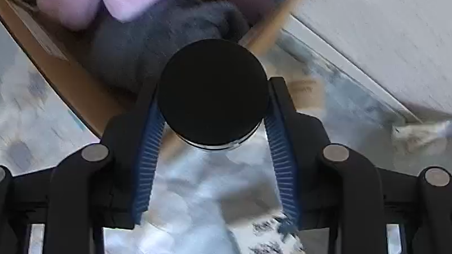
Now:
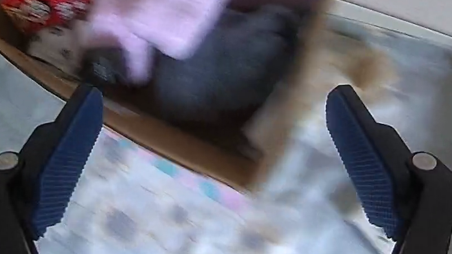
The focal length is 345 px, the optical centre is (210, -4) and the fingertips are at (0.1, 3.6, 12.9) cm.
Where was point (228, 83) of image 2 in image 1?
[158, 59]
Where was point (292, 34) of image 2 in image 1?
[235, 35]
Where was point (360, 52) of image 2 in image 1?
[297, 75]
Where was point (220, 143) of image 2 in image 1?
[133, 113]
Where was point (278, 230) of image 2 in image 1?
[160, 213]
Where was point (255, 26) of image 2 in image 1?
[201, 15]
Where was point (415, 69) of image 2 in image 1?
[344, 110]
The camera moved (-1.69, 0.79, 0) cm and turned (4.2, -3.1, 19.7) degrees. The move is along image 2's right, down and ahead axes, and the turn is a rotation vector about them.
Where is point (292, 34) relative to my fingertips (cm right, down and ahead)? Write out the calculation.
Match in image 1: (235, 35)
Lens distortion: too large to triangulate
Depth by eye ~ 22.9 cm
Right of the camera ~ 5.6 cm
Down from the camera ~ 2.6 cm
Offset = (right, down, depth) - fingertips = (5.6, 2.6, 22.9) - (0.1, 3.6, 12.9) = (5.5, -1.0, 10.0) cm
Would the fingertips close on that exact spot? no
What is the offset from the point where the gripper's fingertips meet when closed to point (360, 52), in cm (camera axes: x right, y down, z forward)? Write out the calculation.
Match in image 1: (297, 75)
Lens distortion: too large to triangulate
Depth by eye ~ 27.9 cm
Right of the camera ~ 13.2 cm
Down from the camera ~ 4.9 cm
Offset = (right, down, depth) - fingertips = (13.2, 4.9, 27.9) - (0.1, 3.6, 12.9) = (13.1, 1.3, 15.0) cm
Would the fingertips close on that exact spot? no
